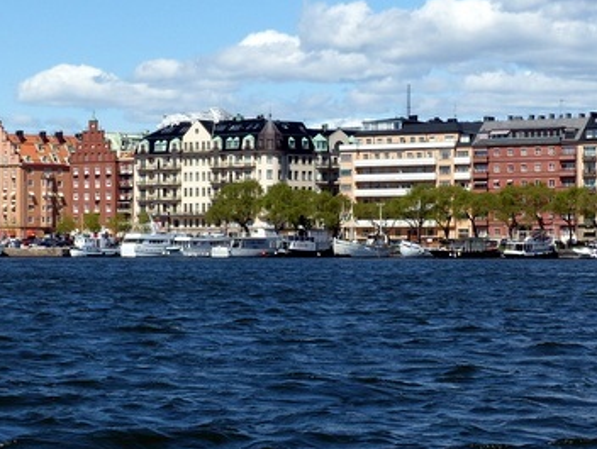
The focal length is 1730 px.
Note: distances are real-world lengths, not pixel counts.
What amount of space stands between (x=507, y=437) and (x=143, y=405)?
6500 millimetres

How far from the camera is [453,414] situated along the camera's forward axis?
993 inches

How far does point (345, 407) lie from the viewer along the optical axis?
86.3 feet

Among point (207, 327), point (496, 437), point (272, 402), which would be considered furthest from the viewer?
point (207, 327)

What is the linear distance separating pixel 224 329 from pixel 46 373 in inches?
653

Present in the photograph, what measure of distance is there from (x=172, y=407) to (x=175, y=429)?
303cm

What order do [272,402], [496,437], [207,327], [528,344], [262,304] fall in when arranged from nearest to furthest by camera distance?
[496,437]
[272,402]
[528,344]
[207,327]
[262,304]

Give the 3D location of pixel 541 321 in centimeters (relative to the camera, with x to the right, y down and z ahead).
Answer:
(772, 307, 5482)

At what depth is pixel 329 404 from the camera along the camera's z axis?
2677 cm

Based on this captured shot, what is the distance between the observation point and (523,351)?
39587 mm

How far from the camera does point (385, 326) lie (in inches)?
2020

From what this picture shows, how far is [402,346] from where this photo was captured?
41.4 meters

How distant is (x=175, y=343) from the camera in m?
42.3

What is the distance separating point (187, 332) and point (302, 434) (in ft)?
80.4

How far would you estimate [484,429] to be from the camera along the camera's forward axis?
2318 cm

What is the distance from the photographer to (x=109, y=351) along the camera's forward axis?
129 ft

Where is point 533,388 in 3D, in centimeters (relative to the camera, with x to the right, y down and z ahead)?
(400, 280, 2942)

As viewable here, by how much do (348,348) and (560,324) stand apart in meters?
13.5

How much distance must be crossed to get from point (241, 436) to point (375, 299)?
171ft

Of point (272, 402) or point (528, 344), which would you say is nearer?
point (272, 402)

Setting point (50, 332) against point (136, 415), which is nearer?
point (136, 415)

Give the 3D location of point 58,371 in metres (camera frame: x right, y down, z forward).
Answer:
(-4.61, 2.83, 33.12)

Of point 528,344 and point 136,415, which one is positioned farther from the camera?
point 528,344
